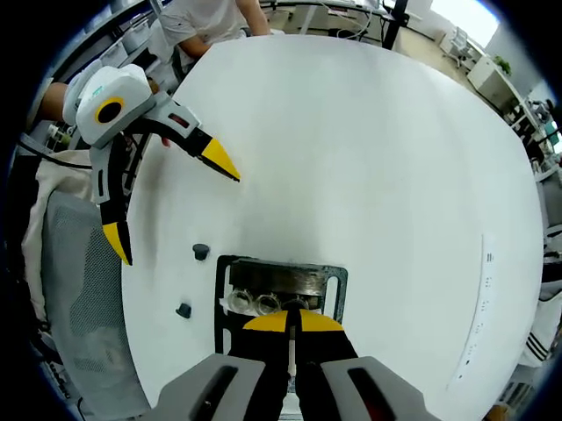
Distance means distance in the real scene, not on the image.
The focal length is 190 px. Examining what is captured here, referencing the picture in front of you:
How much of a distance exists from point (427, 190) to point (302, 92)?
22.8cm

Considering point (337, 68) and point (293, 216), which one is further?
point (337, 68)

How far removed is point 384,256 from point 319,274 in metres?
0.091

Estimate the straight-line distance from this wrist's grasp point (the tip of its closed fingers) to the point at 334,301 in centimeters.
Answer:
7.2

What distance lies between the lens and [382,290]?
0.181 m

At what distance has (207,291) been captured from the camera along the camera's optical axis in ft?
0.618

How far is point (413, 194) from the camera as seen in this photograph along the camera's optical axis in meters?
0.198

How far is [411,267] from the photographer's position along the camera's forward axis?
7.22 inches

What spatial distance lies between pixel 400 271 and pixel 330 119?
21.2 centimetres

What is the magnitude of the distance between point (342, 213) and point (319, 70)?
0.259 m

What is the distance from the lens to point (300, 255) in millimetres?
192

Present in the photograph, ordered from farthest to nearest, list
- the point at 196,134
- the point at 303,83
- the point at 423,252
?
the point at 303,83 → the point at 423,252 → the point at 196,134

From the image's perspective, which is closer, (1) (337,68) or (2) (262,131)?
(2) (262,131)

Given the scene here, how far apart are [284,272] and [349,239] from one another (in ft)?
0.275

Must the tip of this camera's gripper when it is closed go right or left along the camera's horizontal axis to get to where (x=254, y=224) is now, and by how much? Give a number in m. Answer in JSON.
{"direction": "left", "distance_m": 0.042}

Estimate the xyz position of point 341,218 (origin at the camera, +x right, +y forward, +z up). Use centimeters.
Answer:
(5.6, 19.6, 0.4)

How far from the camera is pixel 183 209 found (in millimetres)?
206

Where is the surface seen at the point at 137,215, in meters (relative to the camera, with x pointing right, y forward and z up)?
(-0.227, 0.209, 0.011)

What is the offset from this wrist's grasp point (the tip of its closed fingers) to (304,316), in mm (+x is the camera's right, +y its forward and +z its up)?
(5, -23, 5)

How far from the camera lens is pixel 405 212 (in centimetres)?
19.4

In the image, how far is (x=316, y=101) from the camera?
22.6 centimetres

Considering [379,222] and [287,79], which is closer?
[379,222]

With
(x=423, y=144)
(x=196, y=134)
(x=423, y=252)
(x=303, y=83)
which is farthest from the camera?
(x=303, y=83)

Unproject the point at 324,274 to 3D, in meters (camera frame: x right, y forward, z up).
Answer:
(0.028, 0.147, -0.043)

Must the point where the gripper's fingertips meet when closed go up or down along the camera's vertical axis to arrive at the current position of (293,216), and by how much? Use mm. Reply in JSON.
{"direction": "up", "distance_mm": 69}

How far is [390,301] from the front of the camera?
178 millimetres

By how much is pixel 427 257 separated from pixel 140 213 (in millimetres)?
395
